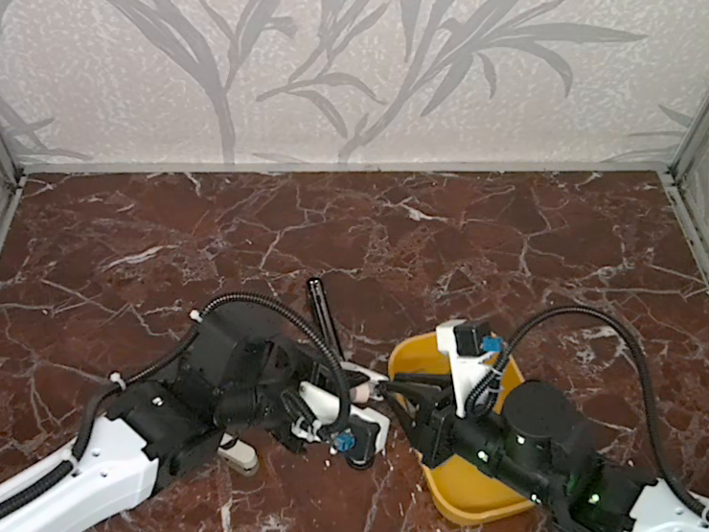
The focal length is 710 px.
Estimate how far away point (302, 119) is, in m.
1.21
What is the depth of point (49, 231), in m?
1.16
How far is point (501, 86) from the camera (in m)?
1.16
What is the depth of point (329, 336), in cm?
100.0
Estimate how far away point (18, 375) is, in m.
0.99
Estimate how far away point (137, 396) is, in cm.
59.4
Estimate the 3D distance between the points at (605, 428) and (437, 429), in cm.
37.5
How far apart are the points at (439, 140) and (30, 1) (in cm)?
69.0
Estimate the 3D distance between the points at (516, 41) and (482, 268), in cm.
35.7
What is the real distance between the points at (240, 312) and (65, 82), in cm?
69.9
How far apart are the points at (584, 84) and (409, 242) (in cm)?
39.0
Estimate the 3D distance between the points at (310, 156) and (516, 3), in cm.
42.8
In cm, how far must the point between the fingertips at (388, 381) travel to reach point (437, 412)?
10.8
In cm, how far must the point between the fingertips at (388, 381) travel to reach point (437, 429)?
11.2
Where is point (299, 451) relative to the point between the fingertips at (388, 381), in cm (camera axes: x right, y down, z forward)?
-9.8, 4.7, -10.0
